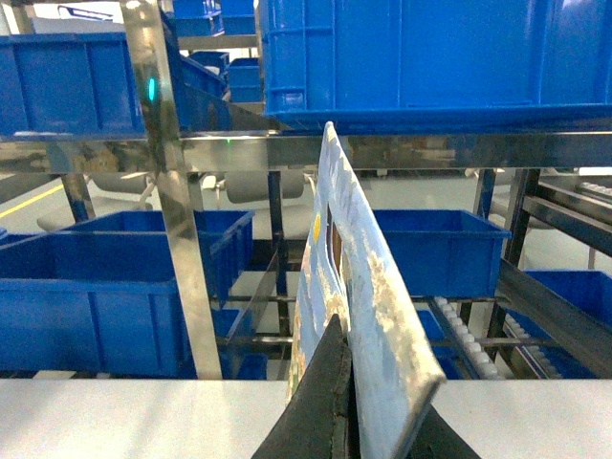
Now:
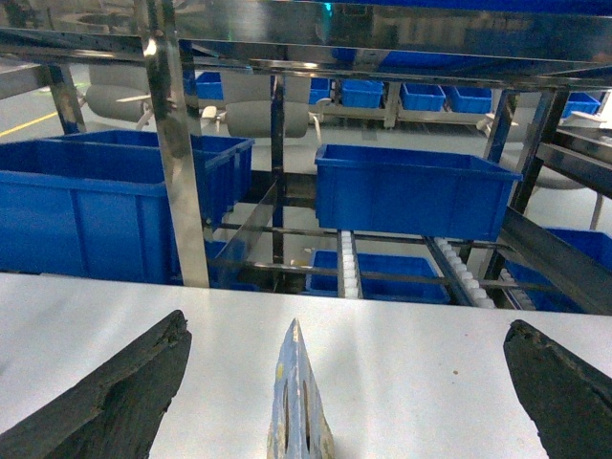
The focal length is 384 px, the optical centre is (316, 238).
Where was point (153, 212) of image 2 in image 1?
[165, 308]
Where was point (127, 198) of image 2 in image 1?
[140, 297]
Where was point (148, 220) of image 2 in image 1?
[161, 316]
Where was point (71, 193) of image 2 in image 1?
[88, 296]
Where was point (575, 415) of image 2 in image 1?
on the gripper
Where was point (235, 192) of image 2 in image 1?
[239, 265]
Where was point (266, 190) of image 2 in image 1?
[268, 260]
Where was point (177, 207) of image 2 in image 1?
[189, 309]
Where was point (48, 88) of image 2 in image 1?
[59, 179]
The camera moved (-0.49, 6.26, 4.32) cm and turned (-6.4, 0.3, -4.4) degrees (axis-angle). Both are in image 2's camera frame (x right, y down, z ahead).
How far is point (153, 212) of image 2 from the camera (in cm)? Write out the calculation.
In image 1: (165, 308)
Lens distortion: small
With the camera's turn undone = (165, 308) rotated by (6.4, -0.3, 4.4) degrees = (161, 253)
Shift in y = 253 - 212 = 41 px
Pixels from centre = 253 - 238 = 15 px
Depth = (focal length * move down - pixels from centre * move ahead) / shift = (384 * 6.26 - 15 * 4.32) / 41 = (2403.84 - 64.8) / 41 = 2339.04 / 41 = 57.0 cm
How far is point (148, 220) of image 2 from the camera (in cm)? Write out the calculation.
In image 1: (161, 316)
Lens distortion: small
With the camera's turn undone = (161, 316) rotated by (6.4, -0.3, 4.4) degrees = (157, 260)
Shift in y = 260 - 220 = 40 px
Pixels from centre = 260 - 238 = 22 px
Depth = (focal length * move down - pixels from centre * move ahead) / shift = (384 * 6.26 - 22 * 4.32) / 40 = (2403.84 - 95.04) / 40 = 2308.8 / 40 = 57.7 cm
